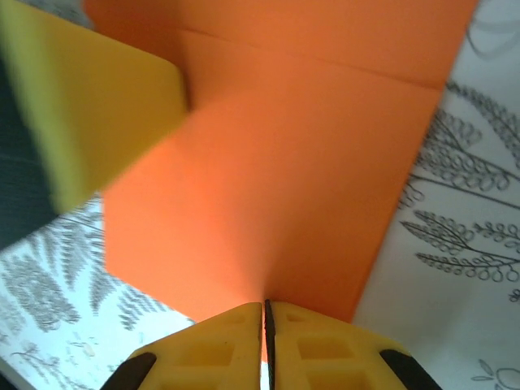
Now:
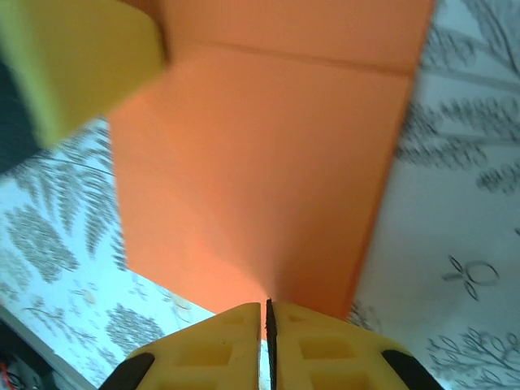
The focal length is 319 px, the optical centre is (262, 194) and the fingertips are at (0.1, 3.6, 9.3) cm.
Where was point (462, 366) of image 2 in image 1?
out of view
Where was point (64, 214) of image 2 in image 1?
[67, 269]
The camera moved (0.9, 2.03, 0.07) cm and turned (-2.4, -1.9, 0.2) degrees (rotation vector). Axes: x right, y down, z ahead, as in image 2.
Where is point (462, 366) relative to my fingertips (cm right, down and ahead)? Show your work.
In image 1: out of view, so can't triangulate
Depth by eye ≈ 7.8 cm
Right of the camera ≈ 5.0 cm
Down from the camera ≈ 4.3 cm
From the fingertips = (right, down, depth) - fingertips = (5.0, 4.3, 7.8) - (0.1, 3.6, 9.3) = (4.9, 0.7, -1.5) cm
Between the fingers? maybe
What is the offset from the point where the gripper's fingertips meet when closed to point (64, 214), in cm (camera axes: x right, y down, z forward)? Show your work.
In image 1: (67, 269)
Lens distortion: small
Without the rotation = (67, 269) rotated by (2.4, 1.9, -0.2) degrees = (83, 254)
Shift in y = 254 - 214 = 40 px
Pixels from centre = 254 - 194 = 60 px
Depth = (focal length * move down - pixels from centre * move ahead) / shift = (319 * 2.03 - 60 * 0.07) / 40 = (647.57 - 4.2) / 40 = 643.37 / 40 = 16.1 cm
Right of the camera = (x - centre x) * depth / focal length = (64 - 262) * 16.1 / 319 = -10.0 cm
Down from the camera = (y - centre y) * depth / focal length = (214 - 194) * 16.1 / 319 = 1.0 cm
From the fingertips = (right, down, depth) - fingertips = (-10.0, 1.0, 16.1) - (0.1, 3.6, 9.3) = (-10.1, -2.6, 6.8) cm
Between the fingers? no
